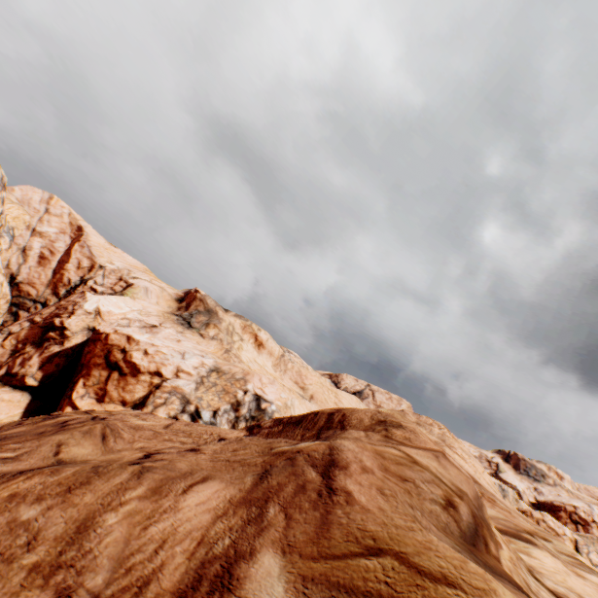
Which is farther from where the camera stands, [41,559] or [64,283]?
[64,283]

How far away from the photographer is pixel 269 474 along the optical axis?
6.52 meters

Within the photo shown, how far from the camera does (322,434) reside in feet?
36.5

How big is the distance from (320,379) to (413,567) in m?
41.5

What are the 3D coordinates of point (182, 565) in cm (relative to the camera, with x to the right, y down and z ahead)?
(-159, 364, 422)

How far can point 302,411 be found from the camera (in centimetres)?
2853

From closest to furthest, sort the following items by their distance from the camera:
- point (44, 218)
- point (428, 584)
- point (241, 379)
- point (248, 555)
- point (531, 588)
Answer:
1. point (428, 584)
2. point (248, 555)
3. point (531, 588)
4. point (241, 379)
5. point (44, 218)

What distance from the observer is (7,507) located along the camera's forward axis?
177 inches

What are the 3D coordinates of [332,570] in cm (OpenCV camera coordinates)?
(44, 366, 416)

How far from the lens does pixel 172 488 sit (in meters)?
5.44

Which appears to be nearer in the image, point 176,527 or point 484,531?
point 176,527

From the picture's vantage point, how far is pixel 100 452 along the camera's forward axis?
7334 mm

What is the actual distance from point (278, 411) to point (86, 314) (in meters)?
19.1

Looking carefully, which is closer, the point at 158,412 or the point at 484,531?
the point at 484,531

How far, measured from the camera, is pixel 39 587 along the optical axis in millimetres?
3818

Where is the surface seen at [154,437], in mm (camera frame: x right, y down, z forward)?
(-4144, 3976, 8886)

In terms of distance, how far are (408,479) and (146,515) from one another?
5242mm

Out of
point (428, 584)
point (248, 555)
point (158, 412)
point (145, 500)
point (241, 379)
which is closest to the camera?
point (428, 584)

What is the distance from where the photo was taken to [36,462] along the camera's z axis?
6.34m

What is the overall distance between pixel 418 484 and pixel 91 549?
602 cm

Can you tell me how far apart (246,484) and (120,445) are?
390 cm

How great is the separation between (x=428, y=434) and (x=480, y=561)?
10523 millimetres

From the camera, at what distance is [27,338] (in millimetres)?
26066
